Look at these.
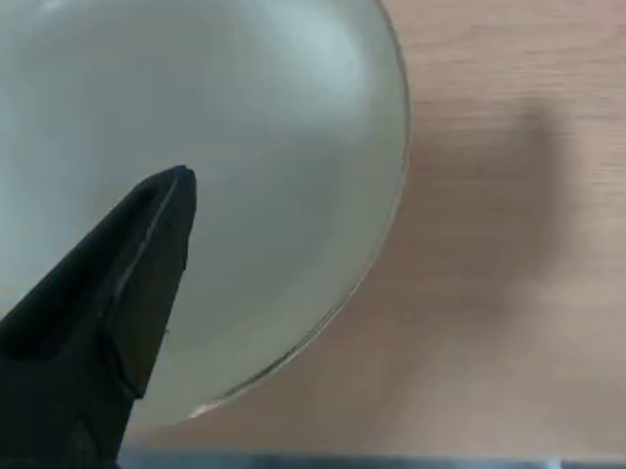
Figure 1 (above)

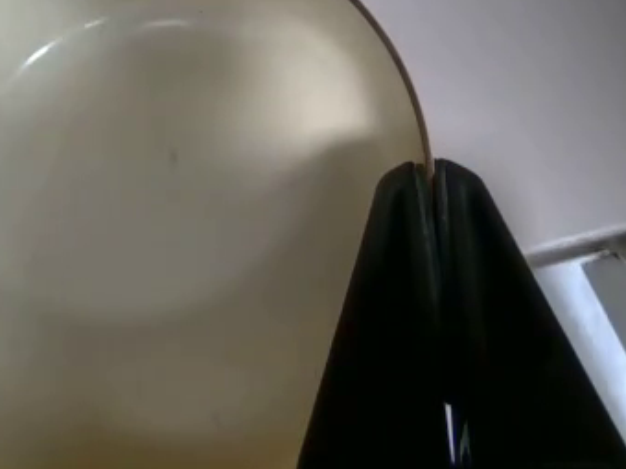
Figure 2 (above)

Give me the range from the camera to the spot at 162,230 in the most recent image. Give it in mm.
about 179 mm

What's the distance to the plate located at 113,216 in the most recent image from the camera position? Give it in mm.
about 181 mm

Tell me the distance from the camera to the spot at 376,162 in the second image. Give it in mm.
about 154 mm

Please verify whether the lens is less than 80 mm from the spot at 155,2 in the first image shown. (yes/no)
no

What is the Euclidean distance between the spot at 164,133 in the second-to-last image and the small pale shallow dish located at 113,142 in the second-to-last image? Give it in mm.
about 15 mm

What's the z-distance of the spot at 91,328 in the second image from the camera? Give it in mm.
about 178 mm

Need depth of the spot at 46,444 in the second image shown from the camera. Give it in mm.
about 167 mm

